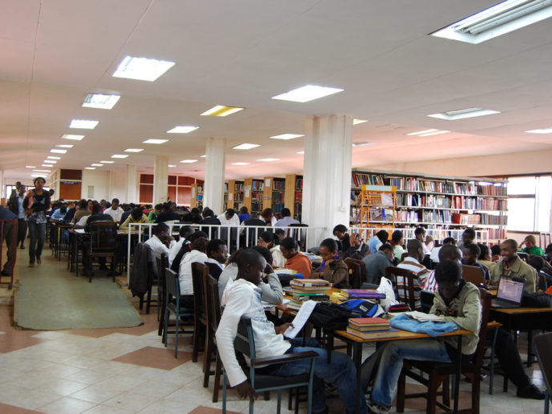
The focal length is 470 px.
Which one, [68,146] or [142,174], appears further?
[142,174]

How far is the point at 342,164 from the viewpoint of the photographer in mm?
8530

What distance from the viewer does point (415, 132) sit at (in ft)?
36.1

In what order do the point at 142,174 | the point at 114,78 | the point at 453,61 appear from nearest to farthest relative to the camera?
the point at 453,61, the point at 114,78, the point at 142,174

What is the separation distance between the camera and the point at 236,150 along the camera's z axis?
15.0 m

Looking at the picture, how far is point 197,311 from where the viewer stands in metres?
3.99

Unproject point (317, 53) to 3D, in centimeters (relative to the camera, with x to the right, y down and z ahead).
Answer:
(44, -166, 507)

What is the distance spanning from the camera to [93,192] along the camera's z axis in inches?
992

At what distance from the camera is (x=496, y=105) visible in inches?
284

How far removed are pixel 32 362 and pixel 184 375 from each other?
1352 millimetres

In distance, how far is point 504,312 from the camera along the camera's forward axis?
3737 millimetres

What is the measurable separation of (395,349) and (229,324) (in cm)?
117

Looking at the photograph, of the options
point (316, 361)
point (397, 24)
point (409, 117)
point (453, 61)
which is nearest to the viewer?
point (316, 361)

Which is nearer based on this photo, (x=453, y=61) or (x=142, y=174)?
(x=453, y=61)

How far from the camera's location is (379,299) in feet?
12.2

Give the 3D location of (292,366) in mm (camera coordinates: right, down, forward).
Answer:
(100, 954, 2789)

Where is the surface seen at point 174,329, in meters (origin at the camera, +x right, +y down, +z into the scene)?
(-1.15, 1.38, 5.27)

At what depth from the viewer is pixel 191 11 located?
401 centimetres

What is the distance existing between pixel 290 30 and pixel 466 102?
12.6 feet

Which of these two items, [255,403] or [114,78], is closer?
[255,403]

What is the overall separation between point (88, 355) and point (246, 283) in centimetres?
230

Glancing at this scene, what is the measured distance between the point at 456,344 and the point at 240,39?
3.39m

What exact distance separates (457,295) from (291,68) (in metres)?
3.44
